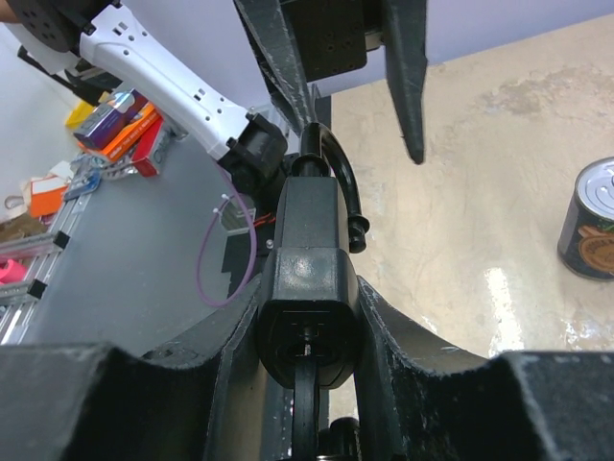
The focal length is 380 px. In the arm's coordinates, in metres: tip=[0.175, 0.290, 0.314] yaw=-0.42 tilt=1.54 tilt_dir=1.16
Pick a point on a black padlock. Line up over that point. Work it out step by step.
Black padlock: at (307, 250)
Going straight down, the gripper lands at: (410, 429)
Offset right in the image ≈ 0.016 m (measured parallel to the ground, though from here the point appears left of the landing spot)
Offset up in the image ≈ -0.020 m (measured parallel to the ground, though from here the point appears above the landing spot)
Image right, in the arm's axes = (cos(yaw), sin(yaw)) = (cos(-0.42), sin(-0.42)) = (0.913, -0.408)
Image up, in the arm's axes = (-sin(yaw), cos(yaw)) = (0.408, 0.913)
Move = offset right × image right + offset up × image up = 0.016 × (0.913, -0.408) + (-0.020) × (0.408, 0.913) = (0.006, -0.025) m
Target = tip + move = (0.175, 0.290) + (0.006, -0.025) = (0.181, 0.265) m
Distance to move = √(0.006² + (-0.025)²) = 0.026 m
Lined up before moving (within 0.02 m)? 0.026 ≥ 0.02, so no
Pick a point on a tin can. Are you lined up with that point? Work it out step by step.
Tin can: at (588, 219)
Going straight down, the gripper lands at: (410, 429)
Offset right in the image ≈ 0.190 m
Offset up in the image ≈ 0.137 m
Image right, in the arm's axes = (cos(yaw), sin(yaw)) = (cos(-0.42), sin(-0.42)) = (0.913, -0.408)
Image up, in the arm's axes = (-sin(yaw), cos(yaw)) = (0.408, 0.913)
Move = offset right × image right + offset up × image up = 0.190 × (0.913, -0.408) + 0.137 × (0.408, 0.913) = (0.229, 0.048) m
Target = tip + move = (0.175, 0.290) + (0.229, 0.048) = (0.404, 0.338) m
Distance to move = √(0.229² + 0.048²) = 0.234 m
Lined up (within 0.02 m)? 0.234 ≥ 0.02, so no
